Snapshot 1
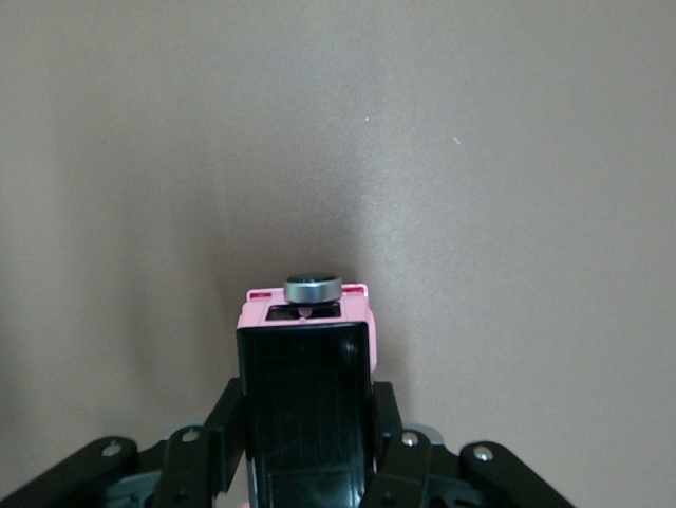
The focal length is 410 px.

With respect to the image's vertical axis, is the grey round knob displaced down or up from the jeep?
up
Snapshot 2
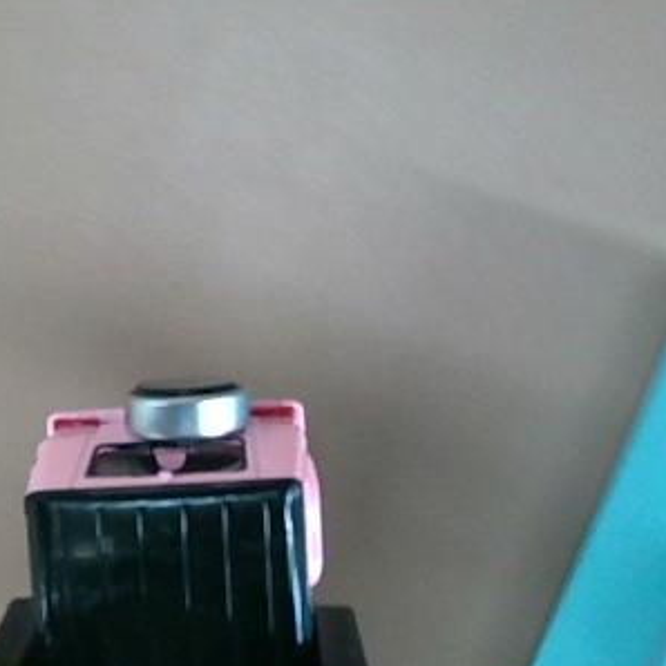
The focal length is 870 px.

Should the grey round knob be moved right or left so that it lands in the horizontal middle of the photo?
right
